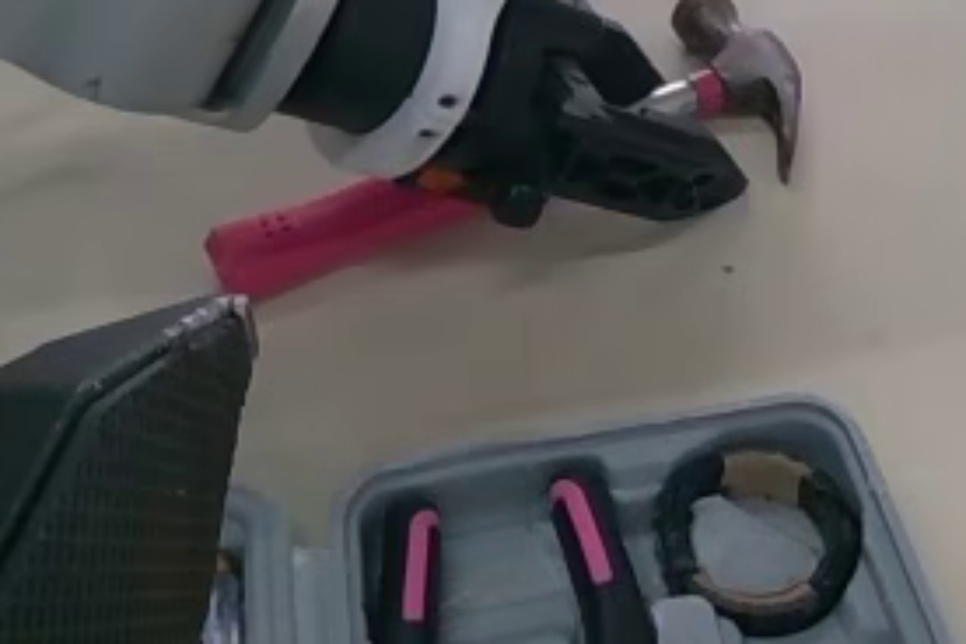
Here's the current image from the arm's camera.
Give me the width of the black tape roll at (785, 610), please. A rough figure will do.

0.04 metres

what is distance of the black tape roll at (785, 610) to the camera
A rough figure will do.

0.27 metres

